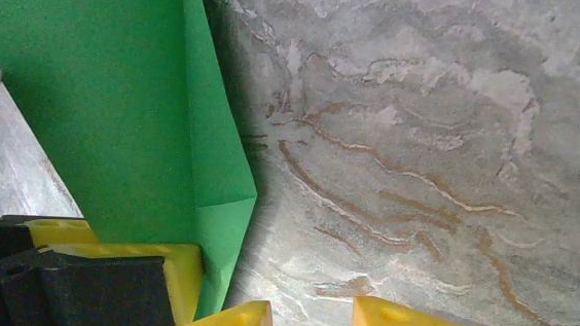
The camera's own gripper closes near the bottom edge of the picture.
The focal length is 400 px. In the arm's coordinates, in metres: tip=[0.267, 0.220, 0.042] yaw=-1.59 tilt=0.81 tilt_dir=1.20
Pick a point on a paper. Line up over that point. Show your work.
Paper: at (98, 39)
Where the gripper would land: (382, 278)
Offset right in the image ≈ -0.086 m
Offset up in the image ≈ 0.070 m
Image right, in the arm's axes = (cos(yaw), sin(yaw)) = (cos(-1.59), sin(-1.59)) = (-0.019, -1.000)
Image up, in the arm's axes = (-sin(yaw), cos(yaw)) = (1.000, -0.019)
Move = offset right * image right + offset up * image up = -0.086 * (-0.019, -1.000) + 0.070 * (1.000, -0.019) = (0.072, 0.085) m
New position = tip + move = (0.267, 0.220) + (0.072, 0.085) = (0.339, 0.305) m
Length of the move = sqrt(0.072^2 + 0.085^2) = 0.111 m
Already lined up (within 0.02 m)? 0.111 >= 0.02, so no
